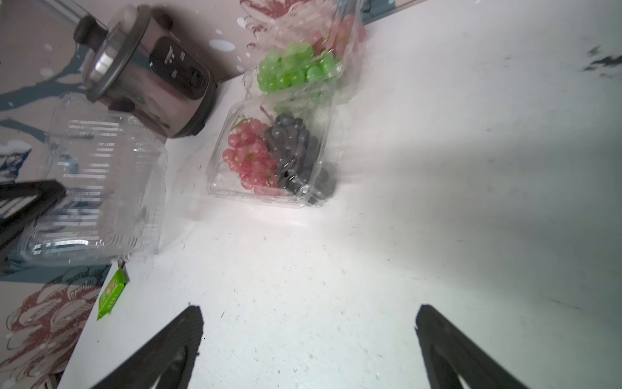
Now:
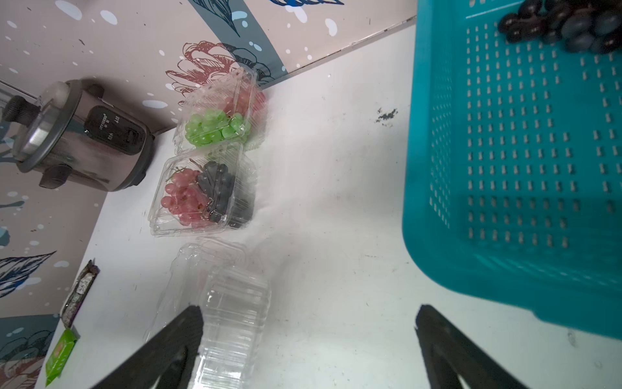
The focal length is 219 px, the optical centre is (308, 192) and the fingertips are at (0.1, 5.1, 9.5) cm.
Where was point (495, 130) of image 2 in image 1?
out of view
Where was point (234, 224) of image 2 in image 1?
[310, 198]
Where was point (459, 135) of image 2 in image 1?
out of view
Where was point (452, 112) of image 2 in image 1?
out of view
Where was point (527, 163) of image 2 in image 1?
out of view
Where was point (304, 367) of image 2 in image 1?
out of view
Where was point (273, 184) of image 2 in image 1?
[368, 154]
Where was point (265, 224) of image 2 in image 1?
[352, 208]
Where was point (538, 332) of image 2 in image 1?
out of view
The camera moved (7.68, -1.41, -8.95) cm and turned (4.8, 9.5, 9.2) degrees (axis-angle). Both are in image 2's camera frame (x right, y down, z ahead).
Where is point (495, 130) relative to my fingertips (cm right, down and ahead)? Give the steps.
In image 1: out of view, so can't triangulate
Estimated depth ≈ 22.5 cm
Right of the camera ≈ 19.2 cm
Down from the camera ≈ -6.0 cm
From the fingertips = (right, down, depth) - fingertips = (19.2, -6.0, 22.5) - (0.1, 5.1, 9.5) = (19.1, -11.1, 13.0) cm
Would closing now pinch that exact spot? no
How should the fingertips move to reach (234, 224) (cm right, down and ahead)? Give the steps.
In image 1: (310, 198)
Lens distortion: small
Without the rotation = (310, 198) rotated by (-4.8, -9.5, -9.2) degrees = (276, 219)
Parallax in x = 276 - 234 = 42 px
Pixels from centre = 276 - 308 = -32 px
Depth = (focal length * move right - pixels from centre * move ahead) / parallax = (219 * 7.68 - (-32) * (-8.95)) / 42 = (1681.92 - 286.4) / 42 = 1395.52 / 42 = 33.2 cm
Right of the camera ≈ -11.4 cm
Down from the camera ≈ 4.5 cm
From the fingertips = (right, down, depth) - fingertips = (-11.4, 4.5, 33.2) - (0.1, 5.1, 9.5) = (-11.5, -0.6, 23.7) cm
Would closing now pinch that exact spot? no
